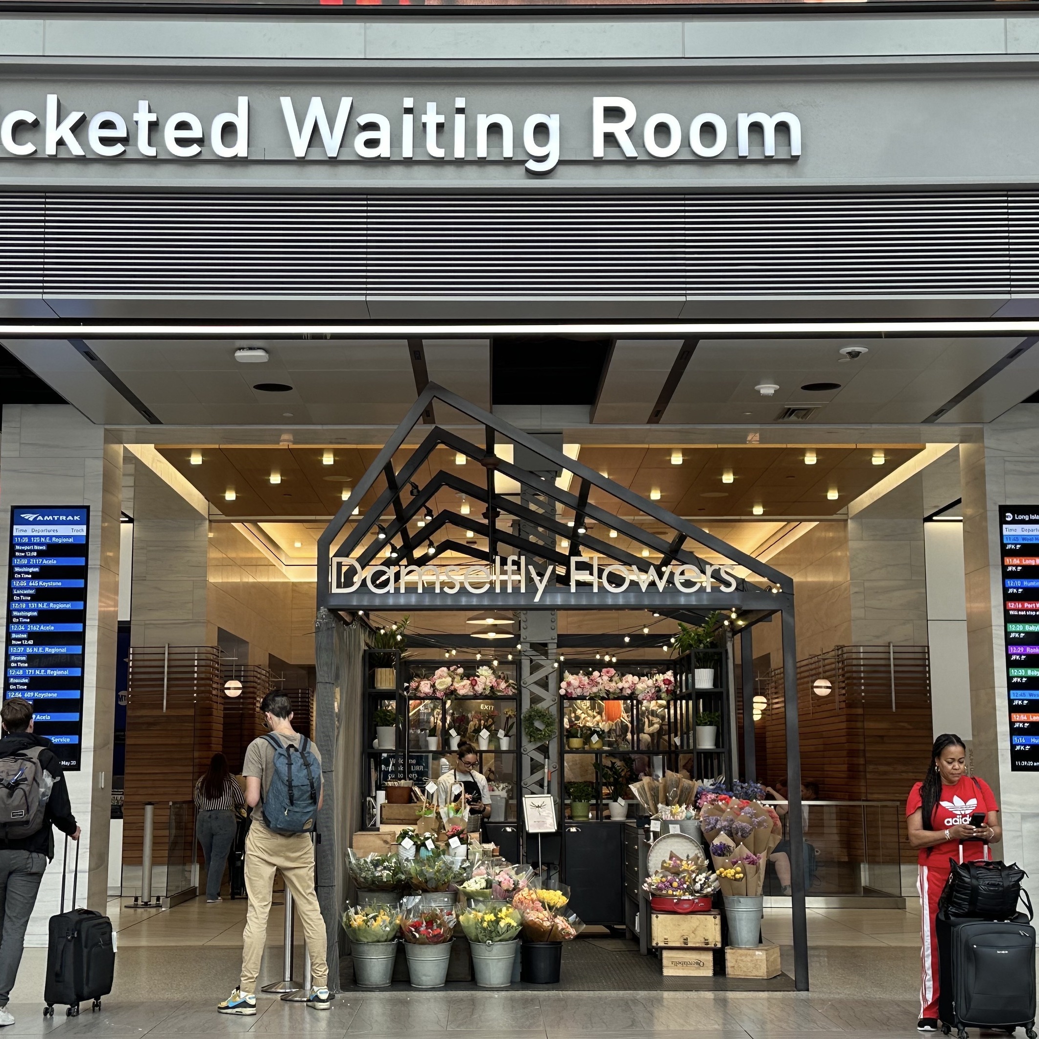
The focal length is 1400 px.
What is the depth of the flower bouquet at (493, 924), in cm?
854.7
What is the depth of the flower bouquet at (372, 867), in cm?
896.1
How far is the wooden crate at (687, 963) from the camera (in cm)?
892.2
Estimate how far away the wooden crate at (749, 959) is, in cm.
889.1
